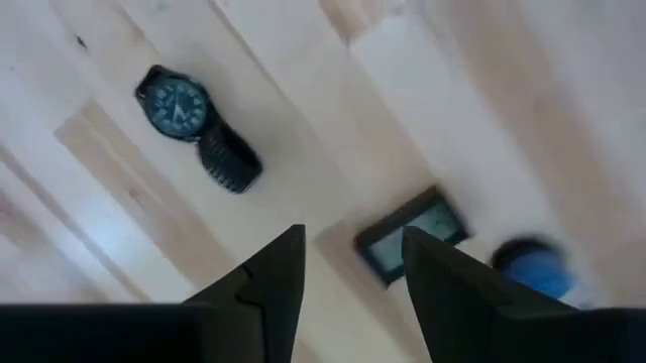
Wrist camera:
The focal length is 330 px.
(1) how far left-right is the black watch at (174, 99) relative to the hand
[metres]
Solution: Left by 0.092 m
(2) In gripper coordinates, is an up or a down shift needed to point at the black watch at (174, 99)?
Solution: Up
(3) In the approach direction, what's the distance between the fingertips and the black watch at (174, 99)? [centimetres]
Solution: About 8.6 cm
